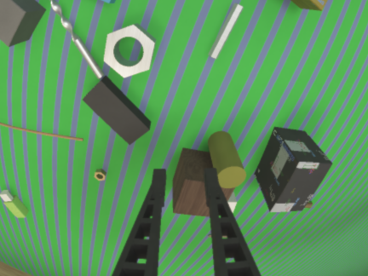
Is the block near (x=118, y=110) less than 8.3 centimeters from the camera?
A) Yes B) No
B)
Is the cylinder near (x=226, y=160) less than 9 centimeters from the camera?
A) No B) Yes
A)
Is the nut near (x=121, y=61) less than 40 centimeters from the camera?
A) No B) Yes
B)
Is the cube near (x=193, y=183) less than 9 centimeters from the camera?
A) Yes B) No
B)
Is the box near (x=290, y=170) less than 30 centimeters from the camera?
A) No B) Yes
B)
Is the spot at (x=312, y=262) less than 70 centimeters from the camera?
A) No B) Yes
B)
